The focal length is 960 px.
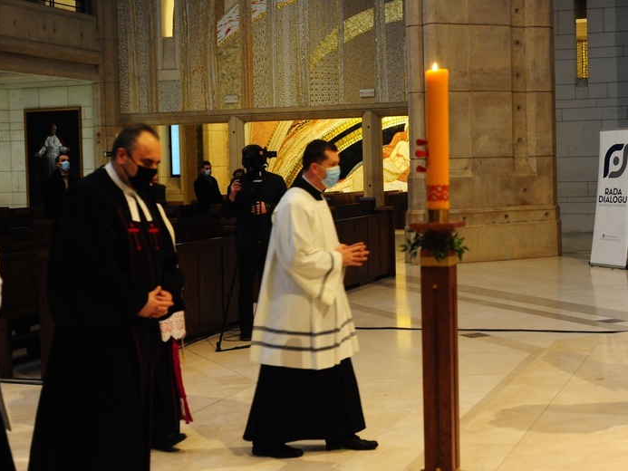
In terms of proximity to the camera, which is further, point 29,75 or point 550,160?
point 29,75

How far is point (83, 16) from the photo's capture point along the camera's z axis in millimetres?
19768

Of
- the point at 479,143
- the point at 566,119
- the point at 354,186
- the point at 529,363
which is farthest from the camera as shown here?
the point at 354,186

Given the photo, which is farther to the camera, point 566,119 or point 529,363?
point 566,119

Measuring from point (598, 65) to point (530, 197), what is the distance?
212 inches

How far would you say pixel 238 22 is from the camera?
19652 millimetres

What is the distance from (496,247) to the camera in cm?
1390

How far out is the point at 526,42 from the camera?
46.3 feet

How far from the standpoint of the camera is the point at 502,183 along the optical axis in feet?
45.7

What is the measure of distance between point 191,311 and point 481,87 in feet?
23.8

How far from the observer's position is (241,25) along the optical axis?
19.6 metres

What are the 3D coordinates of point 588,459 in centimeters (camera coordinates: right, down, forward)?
(133, 109, 465)

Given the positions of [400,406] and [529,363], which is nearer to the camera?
[400,406]

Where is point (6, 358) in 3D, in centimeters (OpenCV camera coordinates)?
(-223, 89, 698)

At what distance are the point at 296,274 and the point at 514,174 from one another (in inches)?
393

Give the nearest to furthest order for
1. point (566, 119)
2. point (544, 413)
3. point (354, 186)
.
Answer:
point (544, 413), point (566, 119), point (354, 186)

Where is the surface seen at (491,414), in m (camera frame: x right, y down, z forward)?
(1.03, 1.04, 5.56)

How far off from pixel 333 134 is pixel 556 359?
1621 centimetres

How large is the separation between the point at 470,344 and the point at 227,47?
43.3ft

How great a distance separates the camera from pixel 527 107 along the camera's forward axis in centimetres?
1413

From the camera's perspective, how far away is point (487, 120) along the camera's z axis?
45.5ft

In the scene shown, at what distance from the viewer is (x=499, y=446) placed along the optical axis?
194 inches

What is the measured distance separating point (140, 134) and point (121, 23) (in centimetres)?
1756
